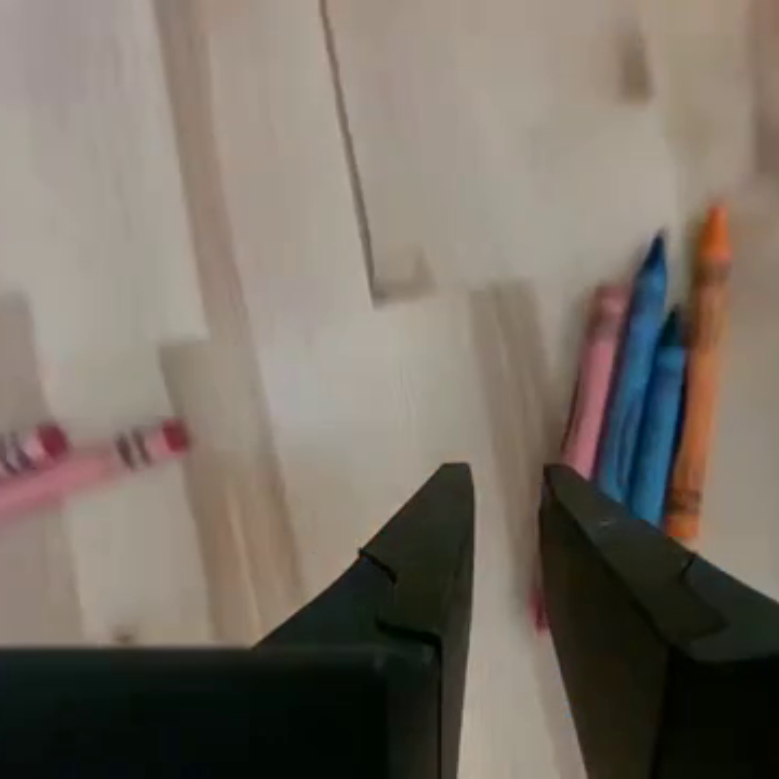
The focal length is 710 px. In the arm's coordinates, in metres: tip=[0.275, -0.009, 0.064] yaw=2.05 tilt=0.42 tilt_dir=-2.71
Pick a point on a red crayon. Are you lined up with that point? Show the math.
Red crayon: pixel (150, 444)
Where the gripper would land: (484, 474)
Offset right in the image ~ -0.085 m
Offset up in the image ~ 0.008 m
Image right, in the arm's axes = (cos(yaw), sin(yaw)) = (cos(2.05), sin(2.05)) = (-0.461, 0.887)
Image up, in the arm's axes = (-sin(yaw), cos(yaw)) = (-0.887, -0.461)
Move = offset right * image right + offset up * image up = -0.085 * (-0.461, 0.887) + 0.008 * (-0.887, -0.461) = (0.032, -0.079) m
Target = tip + move = (0.275, -0.009) + (0.032, -0.079) = (0.307, -0.088) m
Distance to move = sqrt(0.032**2 + (-0.079)**2) = 0.085 m
Lined up (within 0.02 m)? 0.085 >= 0.02, so no
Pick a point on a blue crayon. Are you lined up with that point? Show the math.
Blue crayon: pixel (652, 282)
Where the gripper would land: (484, 474)
Offset right in the image ~ 0.045 m
Offset up in the image ~ 0.052 m
Image right, in the arm's axes = (cos(yaw), sin(yaw)) = (cos(2.05), sin(2.05)) = (-0.461, 0.887)
Image up, in the arm's axes = (-sin(yaw), cos(yaw)) = (-0.887, -0.461)
Move = offset right * image right + offset up * image up = 0.045 * (-0.461, 0.887) + 0.052 * (-0.887, -0.461) = (-0.067, 0.016) m
Target = tip + move = (0.275, -0.009) + (-0.067, 0.016) = (0.208, 0.007) m
Distance to move = sqrt((-0.067)**2 + 0.016**2) = 0.069 m
Lined up (within 0.02 m)? 0.069 >= 0.02, so no
